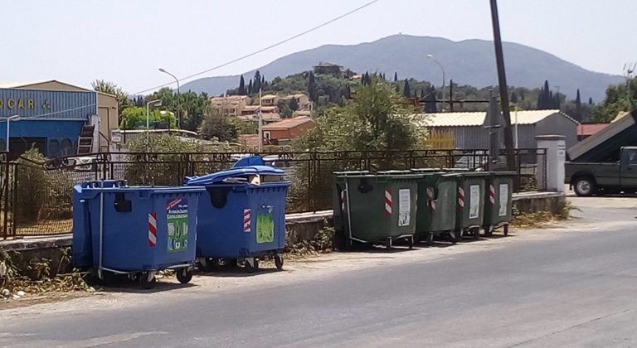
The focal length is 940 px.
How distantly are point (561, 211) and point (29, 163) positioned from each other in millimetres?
15717

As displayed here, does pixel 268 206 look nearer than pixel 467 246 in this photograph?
Yes

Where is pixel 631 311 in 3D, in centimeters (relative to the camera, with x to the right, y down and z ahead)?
(357, 156, 1077)

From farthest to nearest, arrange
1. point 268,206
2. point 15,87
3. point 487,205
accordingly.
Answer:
point 15,87 → point 487,205 → point 268,206

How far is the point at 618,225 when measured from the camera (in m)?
25.0

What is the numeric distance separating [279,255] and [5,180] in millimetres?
4384

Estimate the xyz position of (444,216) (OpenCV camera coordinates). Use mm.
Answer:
(2614, 889, 19656)

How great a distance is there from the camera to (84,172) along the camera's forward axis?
19.2 metres

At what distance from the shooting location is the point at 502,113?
2686 centimetres

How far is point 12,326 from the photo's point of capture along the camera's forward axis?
10086mm

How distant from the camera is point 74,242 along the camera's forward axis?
13.1 m

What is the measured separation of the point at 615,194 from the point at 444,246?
2220 cm

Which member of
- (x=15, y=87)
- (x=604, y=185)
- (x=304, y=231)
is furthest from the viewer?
(x=15, y=87)

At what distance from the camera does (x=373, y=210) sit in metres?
18.1

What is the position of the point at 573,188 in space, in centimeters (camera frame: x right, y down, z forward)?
(1080, 61, 4000)

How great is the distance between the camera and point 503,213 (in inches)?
861

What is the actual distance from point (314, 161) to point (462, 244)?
3573 mm

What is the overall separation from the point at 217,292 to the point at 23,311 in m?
2.58

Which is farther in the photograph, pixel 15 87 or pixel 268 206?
pixel 15 87

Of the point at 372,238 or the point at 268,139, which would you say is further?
the point at 268,139

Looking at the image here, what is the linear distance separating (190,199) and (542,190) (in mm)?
17118

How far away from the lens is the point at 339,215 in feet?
60.4

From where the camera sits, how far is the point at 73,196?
13.3m
